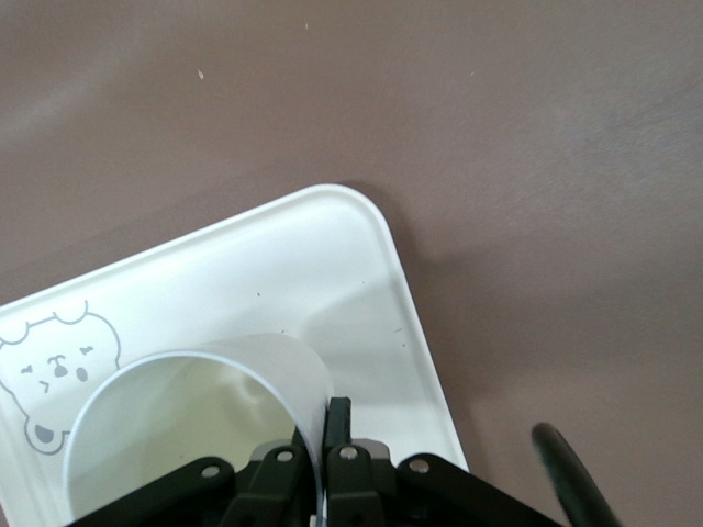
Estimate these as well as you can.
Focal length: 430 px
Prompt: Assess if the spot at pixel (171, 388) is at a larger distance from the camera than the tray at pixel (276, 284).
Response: No.

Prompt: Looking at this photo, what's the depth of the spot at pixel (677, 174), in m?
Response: Roughly 0.193 m.

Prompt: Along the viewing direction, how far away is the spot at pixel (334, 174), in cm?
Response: Roughly 22.7 cm.

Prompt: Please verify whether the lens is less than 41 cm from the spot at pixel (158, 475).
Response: Yes.

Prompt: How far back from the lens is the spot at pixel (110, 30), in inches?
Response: Roughly 9.7 in.

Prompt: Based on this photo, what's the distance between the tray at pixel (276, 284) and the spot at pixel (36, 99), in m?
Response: Roughly 0.193 m.

